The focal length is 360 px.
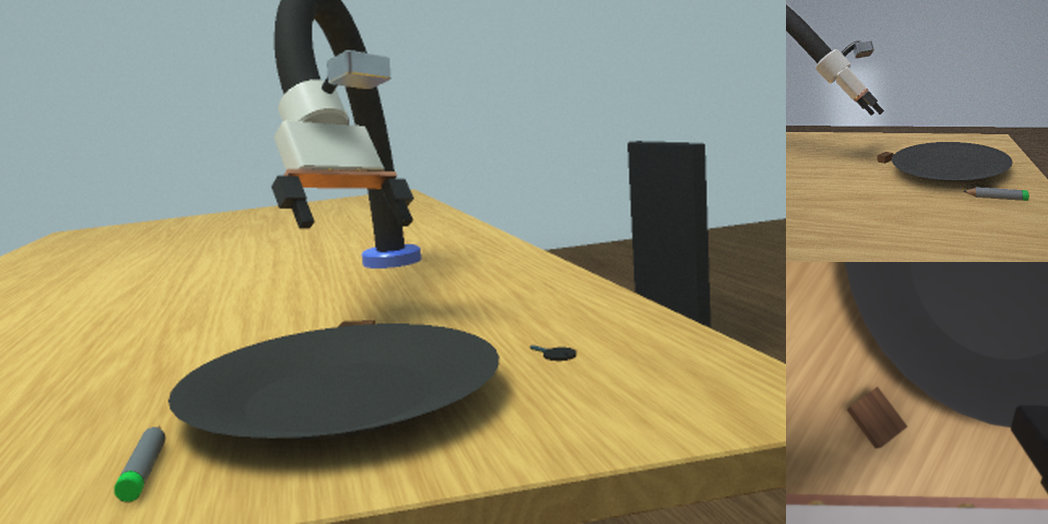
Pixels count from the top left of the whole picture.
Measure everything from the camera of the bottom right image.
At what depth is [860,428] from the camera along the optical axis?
25.0cm

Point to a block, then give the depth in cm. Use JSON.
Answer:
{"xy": [877, 418], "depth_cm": 23.9}

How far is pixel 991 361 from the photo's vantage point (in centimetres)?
28.9

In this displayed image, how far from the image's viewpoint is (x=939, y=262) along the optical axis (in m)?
0.290

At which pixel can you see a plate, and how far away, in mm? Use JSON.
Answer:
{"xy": [1010, 308], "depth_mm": 303}

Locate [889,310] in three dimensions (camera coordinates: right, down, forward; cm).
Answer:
(-2.0, -5.8, 25.8)

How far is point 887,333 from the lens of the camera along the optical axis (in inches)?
9.77

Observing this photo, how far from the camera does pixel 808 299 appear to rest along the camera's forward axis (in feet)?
0.836

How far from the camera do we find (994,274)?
0.304 m

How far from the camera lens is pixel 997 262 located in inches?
12.09

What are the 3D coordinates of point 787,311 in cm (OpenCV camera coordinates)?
(-9.2, -5.8, 24.8)

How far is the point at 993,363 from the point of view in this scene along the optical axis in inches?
11.35
